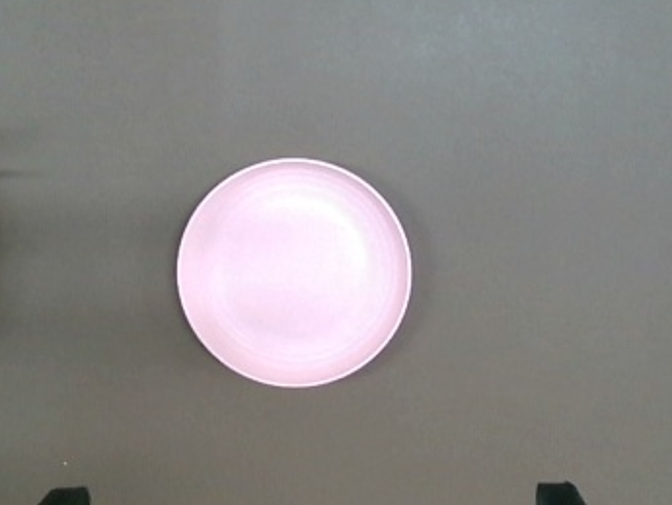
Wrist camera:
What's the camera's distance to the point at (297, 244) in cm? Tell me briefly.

About 64.8 centimeters from the camera.

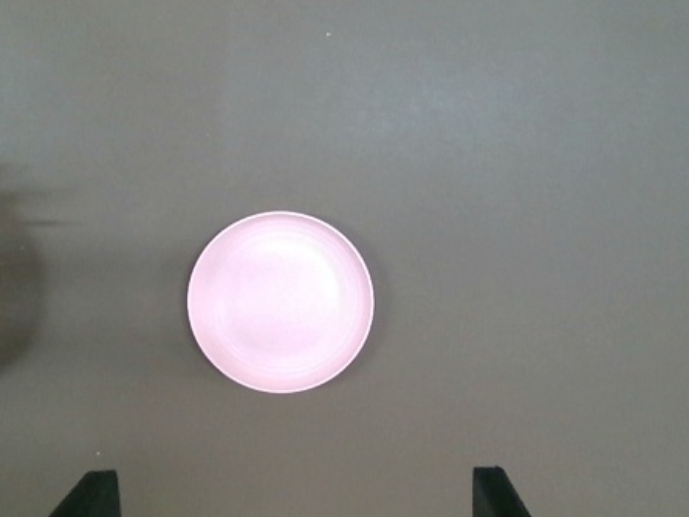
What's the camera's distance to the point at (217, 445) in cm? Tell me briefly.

About 67.5 centimeters from the camera.

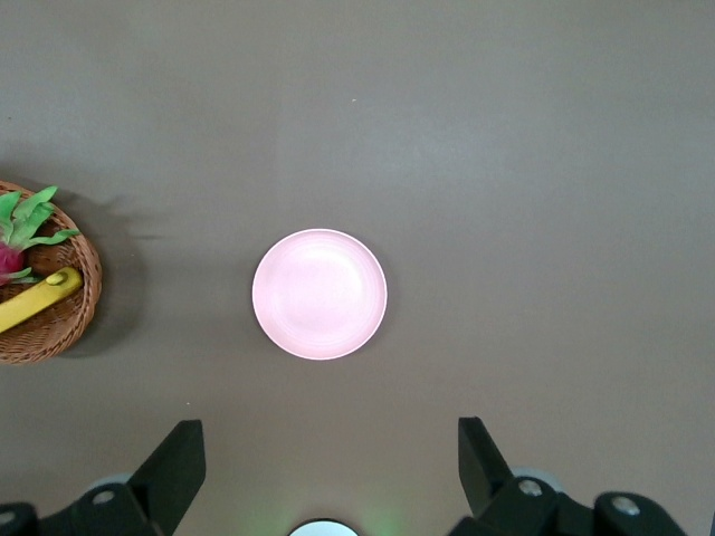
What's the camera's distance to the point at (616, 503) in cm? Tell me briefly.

About 9.6 centimeters from the camera.

